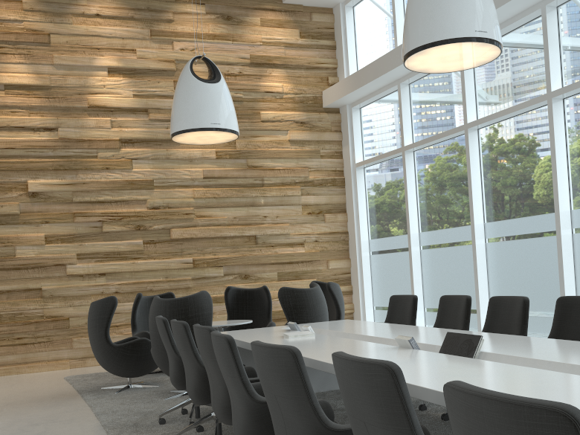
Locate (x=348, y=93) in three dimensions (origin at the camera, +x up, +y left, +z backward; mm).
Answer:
(2122, -1008, -11513)

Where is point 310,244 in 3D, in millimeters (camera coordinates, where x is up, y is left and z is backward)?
(-489, -373, -11976)

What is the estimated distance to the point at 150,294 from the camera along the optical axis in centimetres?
1103

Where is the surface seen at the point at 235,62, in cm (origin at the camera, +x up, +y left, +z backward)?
(271, 95, -1188)

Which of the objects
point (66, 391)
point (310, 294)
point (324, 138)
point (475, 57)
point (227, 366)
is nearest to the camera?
point (227, 366)

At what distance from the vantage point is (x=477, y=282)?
9048 millimetres

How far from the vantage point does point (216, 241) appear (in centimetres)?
1147

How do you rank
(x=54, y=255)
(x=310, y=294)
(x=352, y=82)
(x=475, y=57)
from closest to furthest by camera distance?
(x=475, y=57)
(x=310, y=294)
(x=54, y=255)
(x=352, y=82)

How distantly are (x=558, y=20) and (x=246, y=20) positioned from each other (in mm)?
5830

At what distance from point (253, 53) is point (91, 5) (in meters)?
2.76

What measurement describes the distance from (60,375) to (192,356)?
569 cm

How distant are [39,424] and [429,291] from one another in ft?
20.4

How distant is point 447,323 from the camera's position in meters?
5.99

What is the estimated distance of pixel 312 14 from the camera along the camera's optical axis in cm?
1242

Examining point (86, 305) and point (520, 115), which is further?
point (86, 305)

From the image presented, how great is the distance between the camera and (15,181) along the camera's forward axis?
34.7 ft

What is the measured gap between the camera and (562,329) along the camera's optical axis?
465 cm

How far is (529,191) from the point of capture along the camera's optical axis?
8343 millimetres

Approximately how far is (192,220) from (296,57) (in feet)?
11.6

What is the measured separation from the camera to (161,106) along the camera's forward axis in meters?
11.4

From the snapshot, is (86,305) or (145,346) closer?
(145,346)

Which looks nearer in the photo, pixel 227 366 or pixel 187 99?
pixel 227 366

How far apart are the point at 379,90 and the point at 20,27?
584cm
